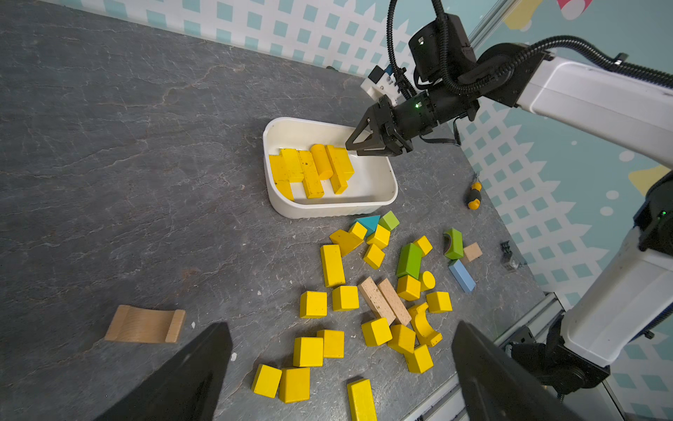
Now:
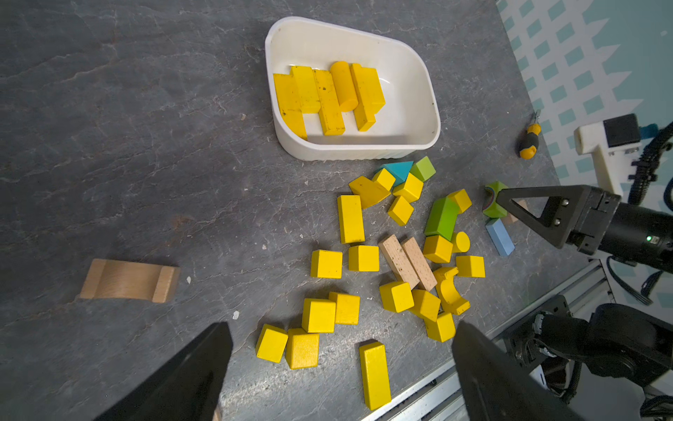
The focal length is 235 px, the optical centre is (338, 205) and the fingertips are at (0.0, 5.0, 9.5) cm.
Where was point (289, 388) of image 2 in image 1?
out of view
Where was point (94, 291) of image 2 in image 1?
[117, 334]
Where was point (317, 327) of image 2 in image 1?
[307, 361]
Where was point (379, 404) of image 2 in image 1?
out of view
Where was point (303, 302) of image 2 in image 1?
[294, 341]
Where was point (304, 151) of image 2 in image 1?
[292, 210]
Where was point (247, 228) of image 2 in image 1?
[245, 277]
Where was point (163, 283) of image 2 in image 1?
[175, 324]
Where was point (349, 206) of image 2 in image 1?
[330, 254]
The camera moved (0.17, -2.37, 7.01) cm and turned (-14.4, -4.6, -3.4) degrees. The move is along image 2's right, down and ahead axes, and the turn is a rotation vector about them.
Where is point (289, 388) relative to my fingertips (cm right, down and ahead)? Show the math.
Same point in image 1: out of view, so can't triangulate
Depth ~ 25.8 cm
Right of the camera ~ -5.4 cm
Down from the camera ~ 18.9 cm
From the fingertips = (right, down, depth) - fingertips = (-5.4, 18.9, 25.8) - (0.0, 5.0, 9.5) = (-5.4, 13.9, 16.3) cm
Would the fingertips close on that exact spot? no
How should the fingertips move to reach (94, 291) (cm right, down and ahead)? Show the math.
Same point in image 1: (117, 334)
Lens distortion: small
With the camera's turn undone = (117, 334) rotated by (14.4, 4.6, 3.4) degrees = (162, 249)
Parallax in x = 162 - 94 = 68 px
Pixels from centre = 162 - 338 = -176 px
Depth = (focal length * move right - pixels from centre * move ahead) / parallax = (235 * 0.17 - (-176) * 7.01) / 68 = (39.95 - (-1233.76)) / 68 = 1273.71 / 68 = 18.7 cm
Right of the camera ~ -19.6 cm
Down from the camera ~ 6.5 cm
From the fingertips = (right, down, depth) - fingertips = (-19.6, 6.5, 18.7) - (0.0, 5.0, 9.5) = (-19.6, 1.5, 9.2) cm
Would the fingertips close on that exact spot? no
